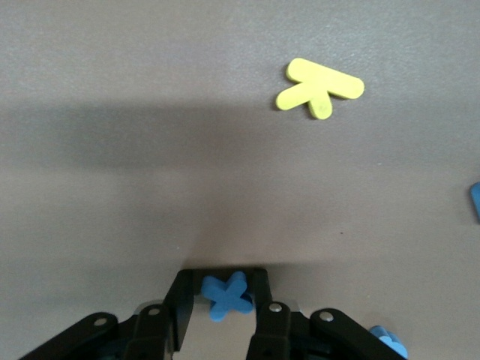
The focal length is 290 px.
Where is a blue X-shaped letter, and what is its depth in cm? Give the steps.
Location: (227, 295)
Edges: (208, 299), (245, 290)
Size in pixels = √((245 - 208)² + (299 - 290)²) = 38 px
Real size ≈ 2.0 cm
Distance from the camera = focal length × real size / size in pixels = 290 × 2.0 / 38 = 15.3 cm
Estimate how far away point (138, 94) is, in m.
0.13
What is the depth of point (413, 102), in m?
0.13
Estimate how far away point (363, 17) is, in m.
0.12
